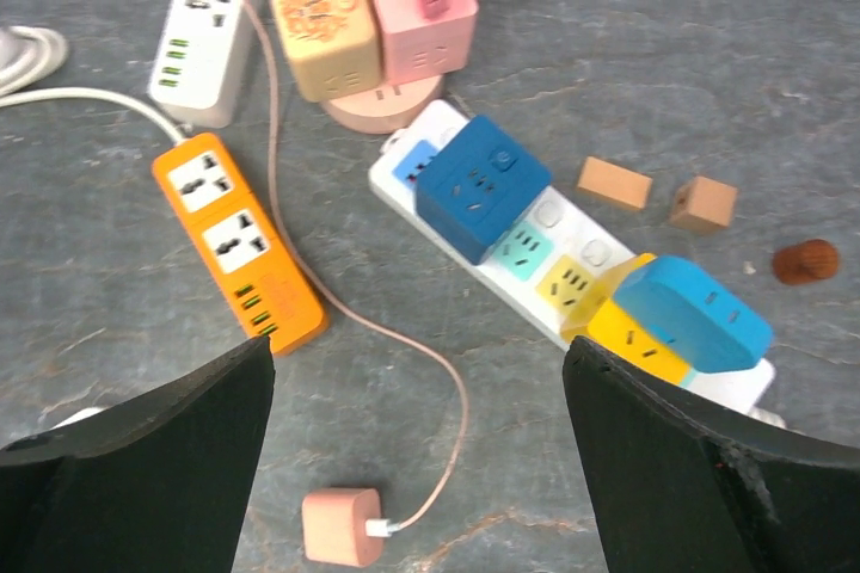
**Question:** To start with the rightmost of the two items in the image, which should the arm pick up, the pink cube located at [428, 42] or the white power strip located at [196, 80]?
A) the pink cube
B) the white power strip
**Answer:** A) the pink cube

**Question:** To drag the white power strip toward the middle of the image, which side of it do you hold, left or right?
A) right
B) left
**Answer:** A) right

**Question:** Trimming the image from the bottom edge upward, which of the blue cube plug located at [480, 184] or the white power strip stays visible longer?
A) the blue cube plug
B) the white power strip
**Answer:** B) the white power strip

